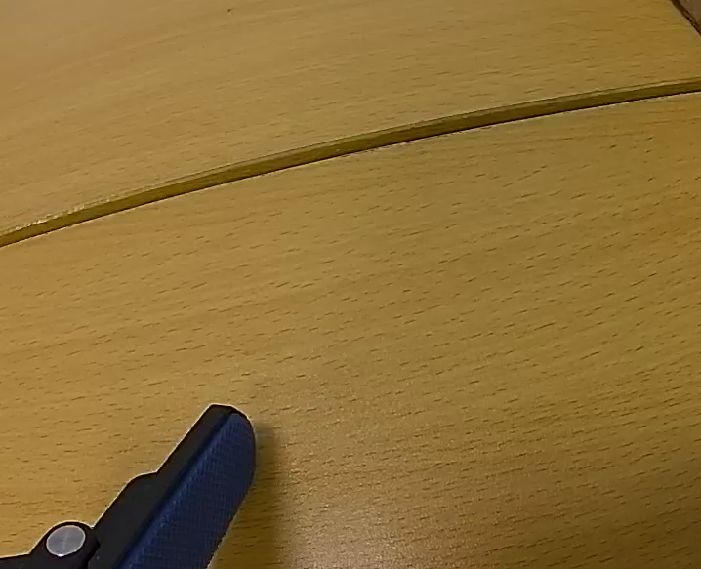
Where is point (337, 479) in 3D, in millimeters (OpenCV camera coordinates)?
(-4, 39, 118)

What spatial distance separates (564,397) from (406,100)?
0.101m

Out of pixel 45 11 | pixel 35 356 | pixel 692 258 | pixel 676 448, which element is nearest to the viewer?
pixel 676 448

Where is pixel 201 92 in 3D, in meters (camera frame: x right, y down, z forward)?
(-0.053, -0.063, 0.195)

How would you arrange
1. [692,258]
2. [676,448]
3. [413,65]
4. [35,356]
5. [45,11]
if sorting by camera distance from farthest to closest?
[45,11] > [413,65] > [35,356] > [692,258] > [676,448]

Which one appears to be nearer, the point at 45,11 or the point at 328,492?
the point at 328,492

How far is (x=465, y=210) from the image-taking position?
0.482 feet

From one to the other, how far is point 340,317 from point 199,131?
0.085 m

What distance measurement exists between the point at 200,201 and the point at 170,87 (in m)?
0.061

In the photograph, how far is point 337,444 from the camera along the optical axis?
0.401 ft

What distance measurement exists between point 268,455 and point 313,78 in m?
0.119

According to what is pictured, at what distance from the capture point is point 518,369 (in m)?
0.122

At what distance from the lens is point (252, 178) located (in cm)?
16.8

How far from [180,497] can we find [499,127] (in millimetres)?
125

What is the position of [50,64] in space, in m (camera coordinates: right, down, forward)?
(-0.140, -0.091, 0.234)

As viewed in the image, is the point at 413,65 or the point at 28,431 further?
the point at 413,65

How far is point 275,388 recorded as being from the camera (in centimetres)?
13.2

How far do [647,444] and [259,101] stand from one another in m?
0.149

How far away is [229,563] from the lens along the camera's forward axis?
0.113m

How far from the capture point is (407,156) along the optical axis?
16.0 cm

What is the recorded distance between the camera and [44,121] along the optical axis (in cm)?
20.9

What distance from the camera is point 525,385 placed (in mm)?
120

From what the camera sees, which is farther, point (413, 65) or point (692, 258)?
point (413, 65)
